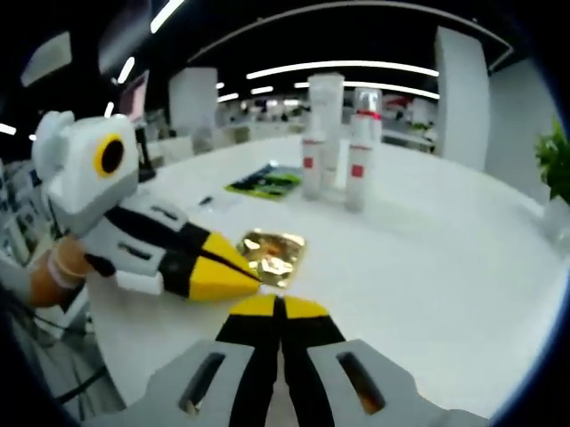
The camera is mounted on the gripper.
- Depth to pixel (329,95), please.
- 244 millimeters.
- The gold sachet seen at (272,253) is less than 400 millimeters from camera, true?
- Yes.
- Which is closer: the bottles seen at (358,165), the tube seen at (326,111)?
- The bottles.
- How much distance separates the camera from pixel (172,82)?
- 3308 millimeters.
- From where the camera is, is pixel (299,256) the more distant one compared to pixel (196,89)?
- No.
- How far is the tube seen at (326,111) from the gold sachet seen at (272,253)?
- 224 millimeters.
